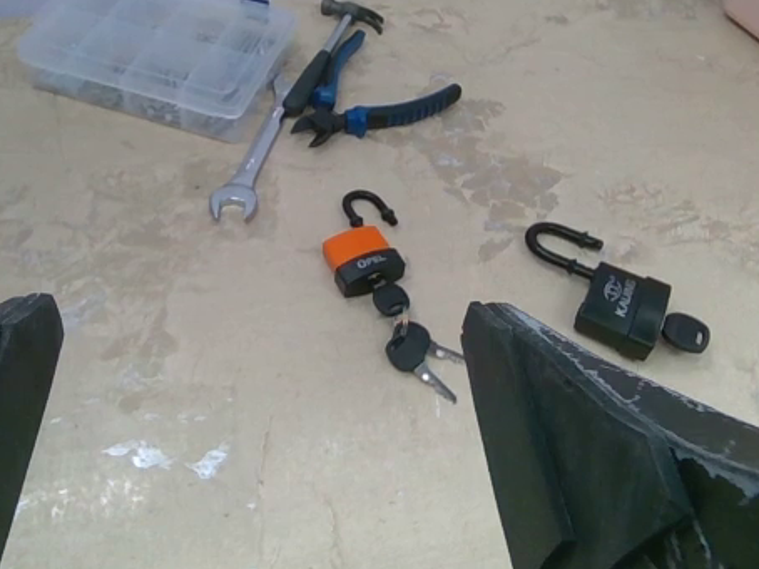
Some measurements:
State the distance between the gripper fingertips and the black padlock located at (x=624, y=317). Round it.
38cm

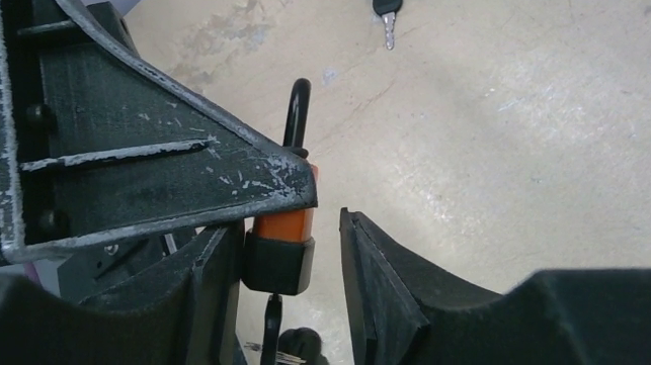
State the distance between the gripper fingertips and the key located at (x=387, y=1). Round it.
29cm

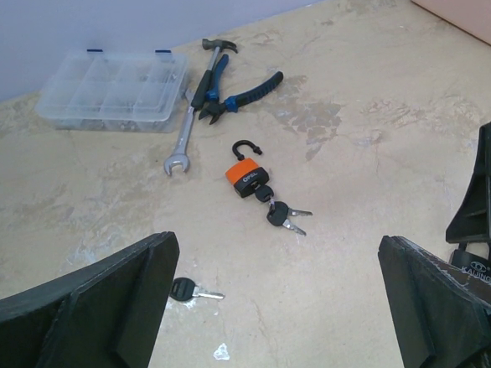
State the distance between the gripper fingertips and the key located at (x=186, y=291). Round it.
30cm

